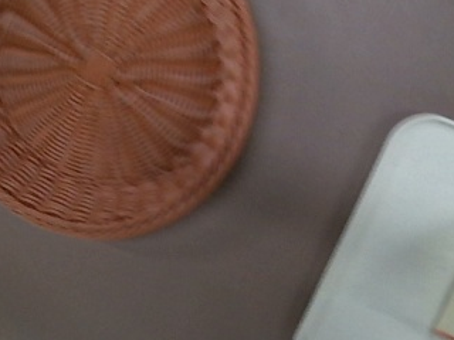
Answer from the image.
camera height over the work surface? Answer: The camera is at 49.8 centimeters.
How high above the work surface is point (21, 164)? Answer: It's 2.9 centimeters up.
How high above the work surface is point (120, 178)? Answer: Its height is 1.7 centimeters.
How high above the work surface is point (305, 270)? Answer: Its height is 0.0 centimeters.
